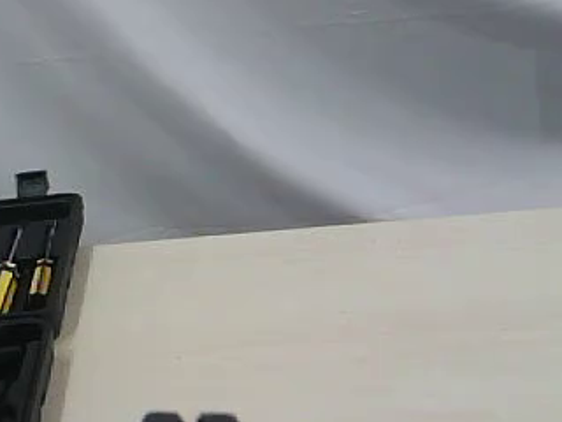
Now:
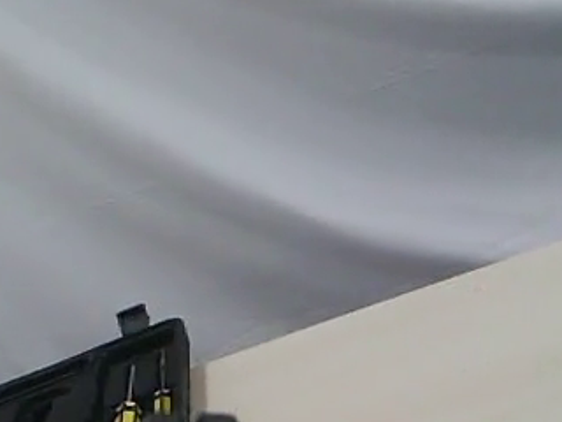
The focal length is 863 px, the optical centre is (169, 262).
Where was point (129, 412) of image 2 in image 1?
[7, 272]
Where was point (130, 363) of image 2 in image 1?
[18, 226]
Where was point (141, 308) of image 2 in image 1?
[42, 174]
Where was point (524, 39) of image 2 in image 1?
[479, 14]
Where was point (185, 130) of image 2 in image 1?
[130, 7]
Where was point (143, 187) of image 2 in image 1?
[72, 53]
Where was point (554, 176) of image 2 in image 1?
[464, 155]
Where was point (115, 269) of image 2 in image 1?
[21, 130]
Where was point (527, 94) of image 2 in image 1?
[465, 69]
